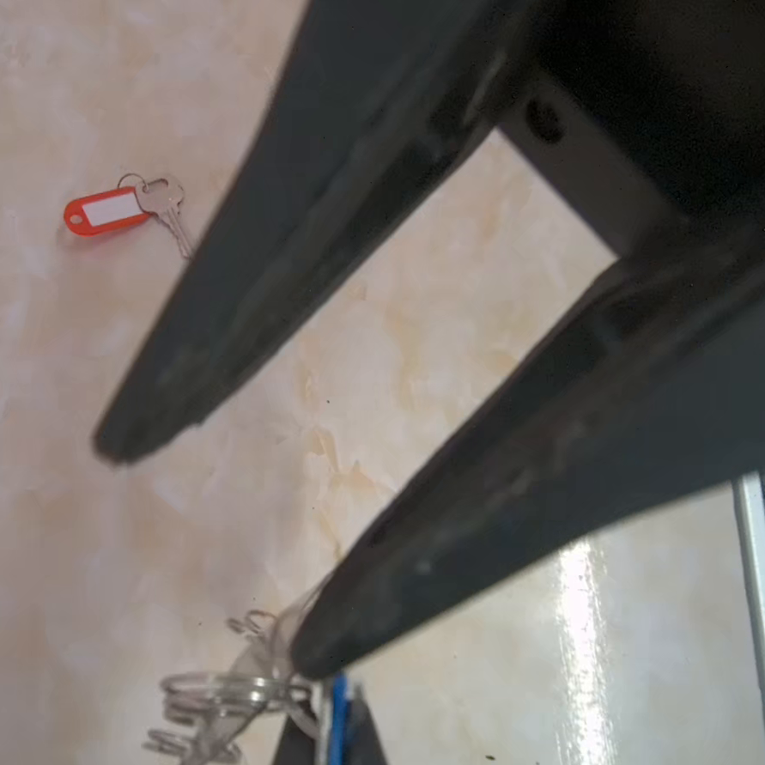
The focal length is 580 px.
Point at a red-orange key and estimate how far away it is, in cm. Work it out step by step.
Location: (103, 212)
Opposite edges: (65, 222), (138, 203)
Apparent size = √((138 - 65)² + (222 - 203)²) = 75 px
Physical size ≈ 4.0 cm
Depth = focal length · physical size / apparent size = 580 · 4.0 / 75 = 30.9 cm
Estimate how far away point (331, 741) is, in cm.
8.3
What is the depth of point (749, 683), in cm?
26.8
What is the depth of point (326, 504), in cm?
29.2
